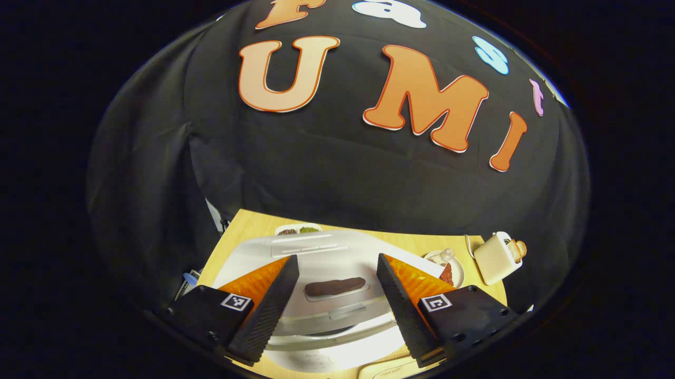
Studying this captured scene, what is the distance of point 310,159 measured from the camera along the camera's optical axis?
50.9 centimetres

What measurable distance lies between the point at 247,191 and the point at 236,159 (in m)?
0.175

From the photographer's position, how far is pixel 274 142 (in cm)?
49.2

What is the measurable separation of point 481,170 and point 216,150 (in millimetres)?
1043

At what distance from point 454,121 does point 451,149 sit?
0.101 m

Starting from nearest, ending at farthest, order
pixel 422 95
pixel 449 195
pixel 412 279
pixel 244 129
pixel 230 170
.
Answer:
pixel 412 279, pixel 422 95, pixel 244 129, pixel 449 195, pixel 230 170

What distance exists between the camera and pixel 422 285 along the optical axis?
8.7 centimetres

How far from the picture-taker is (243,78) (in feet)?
1.146

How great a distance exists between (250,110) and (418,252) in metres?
0.781

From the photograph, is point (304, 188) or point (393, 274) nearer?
point (393, 274)

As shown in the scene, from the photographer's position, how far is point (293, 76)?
344mm

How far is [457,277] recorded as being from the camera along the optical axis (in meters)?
0.395

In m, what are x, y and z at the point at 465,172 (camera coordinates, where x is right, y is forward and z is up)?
(0.445, 0.462, 0.075)

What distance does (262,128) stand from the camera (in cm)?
46.4

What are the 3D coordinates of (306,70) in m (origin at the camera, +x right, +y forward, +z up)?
(-0.083, 0.328, 0.362)

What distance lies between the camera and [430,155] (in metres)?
0.447

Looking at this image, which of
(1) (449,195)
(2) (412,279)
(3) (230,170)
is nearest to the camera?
(2) (412,279)

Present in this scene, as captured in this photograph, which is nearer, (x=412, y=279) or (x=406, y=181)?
(x=412, y=279)

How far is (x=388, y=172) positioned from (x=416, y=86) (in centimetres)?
30.7

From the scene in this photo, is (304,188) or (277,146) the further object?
(304,188)

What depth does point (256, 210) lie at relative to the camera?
2.429 ft

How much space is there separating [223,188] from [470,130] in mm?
1032

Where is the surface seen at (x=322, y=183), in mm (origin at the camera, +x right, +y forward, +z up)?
(-52, 565, 28)
